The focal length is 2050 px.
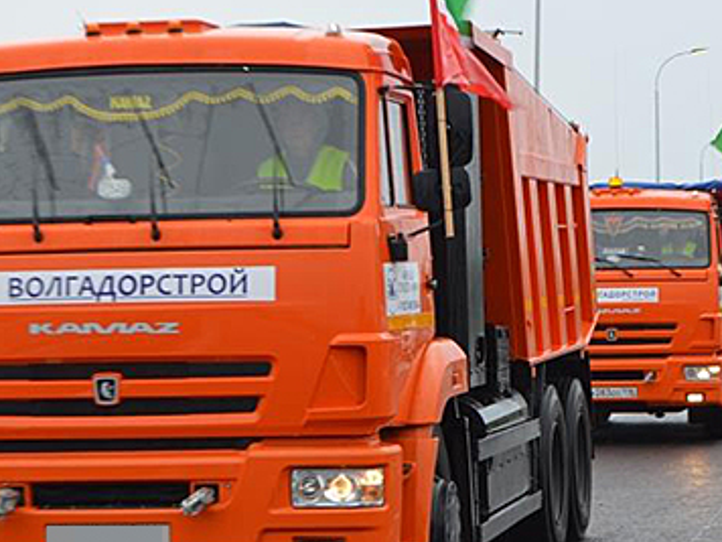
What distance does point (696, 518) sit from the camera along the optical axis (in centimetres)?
1391

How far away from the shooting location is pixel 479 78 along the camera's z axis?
9771 mm

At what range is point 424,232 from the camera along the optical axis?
879cm

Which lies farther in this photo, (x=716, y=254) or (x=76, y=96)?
(x=716, y=254)

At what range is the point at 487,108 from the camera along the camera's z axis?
1089cm

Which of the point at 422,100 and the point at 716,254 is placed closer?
the point at 422,100

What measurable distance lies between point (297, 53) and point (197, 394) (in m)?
1.48

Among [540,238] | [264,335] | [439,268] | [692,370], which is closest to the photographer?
[264,335]

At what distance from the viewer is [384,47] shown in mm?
8600

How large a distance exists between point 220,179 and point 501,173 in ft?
10.2

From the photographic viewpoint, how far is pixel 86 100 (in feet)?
27.0

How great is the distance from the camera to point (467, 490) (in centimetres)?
933

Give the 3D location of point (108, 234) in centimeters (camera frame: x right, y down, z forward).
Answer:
(-98, -14, 794)

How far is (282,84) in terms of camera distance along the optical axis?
27.1 ft

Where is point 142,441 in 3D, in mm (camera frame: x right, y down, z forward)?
(-831, 650, 7817)

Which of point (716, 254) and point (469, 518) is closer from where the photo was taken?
point (469, 518)

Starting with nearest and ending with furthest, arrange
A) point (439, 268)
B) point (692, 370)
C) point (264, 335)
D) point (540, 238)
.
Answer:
point (264, 335) → point (439, 268) → point (540, 238) → point (692, 370)

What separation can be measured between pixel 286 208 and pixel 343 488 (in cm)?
111

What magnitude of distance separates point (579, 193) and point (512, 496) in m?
3.83

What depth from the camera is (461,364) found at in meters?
9.19

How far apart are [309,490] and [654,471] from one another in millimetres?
10543

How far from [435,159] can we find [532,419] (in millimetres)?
2639

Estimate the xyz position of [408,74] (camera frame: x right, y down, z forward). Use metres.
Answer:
(0.21, -0.86, 9.00)
